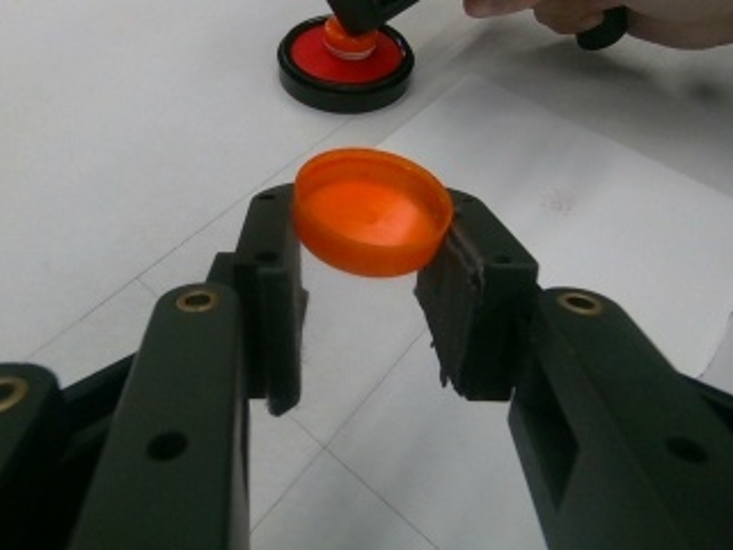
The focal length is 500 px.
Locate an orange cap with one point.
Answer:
(372, 214)

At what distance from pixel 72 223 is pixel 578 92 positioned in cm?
25.3

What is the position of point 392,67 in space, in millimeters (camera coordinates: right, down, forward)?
(13, -102, 246)

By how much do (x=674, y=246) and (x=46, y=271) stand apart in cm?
24.7

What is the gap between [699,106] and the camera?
0.892ft

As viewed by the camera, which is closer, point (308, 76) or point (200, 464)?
point (200, 464)

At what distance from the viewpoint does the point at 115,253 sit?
18.2cm

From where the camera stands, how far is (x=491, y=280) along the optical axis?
86 millimetres

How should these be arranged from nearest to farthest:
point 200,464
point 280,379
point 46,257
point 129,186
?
point 200,464 < point 280,379 < point 46,257 < point 129,186

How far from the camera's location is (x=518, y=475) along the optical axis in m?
0.152

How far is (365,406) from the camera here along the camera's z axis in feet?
0.522

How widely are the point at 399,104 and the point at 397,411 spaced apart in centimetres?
15.8

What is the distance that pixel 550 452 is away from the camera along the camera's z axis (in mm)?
78

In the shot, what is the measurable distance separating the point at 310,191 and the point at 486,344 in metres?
0.049

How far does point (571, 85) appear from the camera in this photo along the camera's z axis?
27.3 centimetres

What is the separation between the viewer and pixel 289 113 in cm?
23.9

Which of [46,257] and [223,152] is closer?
[46,257]

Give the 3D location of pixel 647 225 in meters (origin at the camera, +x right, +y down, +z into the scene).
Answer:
(0.117, -0.021, 0.218)
